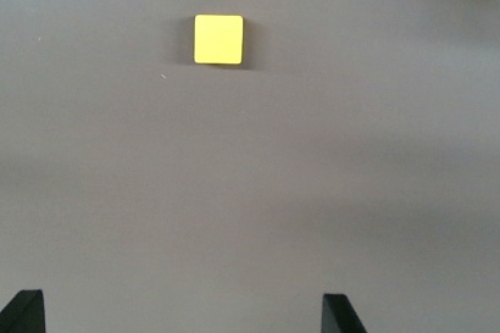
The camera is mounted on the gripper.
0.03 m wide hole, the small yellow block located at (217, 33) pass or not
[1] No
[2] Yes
[1]
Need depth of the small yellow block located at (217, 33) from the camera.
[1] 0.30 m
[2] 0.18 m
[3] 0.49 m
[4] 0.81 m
[3]
